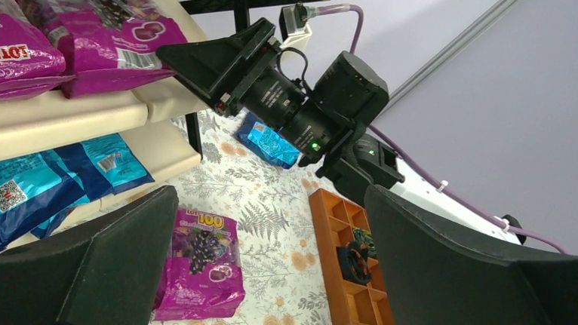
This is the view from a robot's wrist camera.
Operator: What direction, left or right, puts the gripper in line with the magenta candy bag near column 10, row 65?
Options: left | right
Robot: left
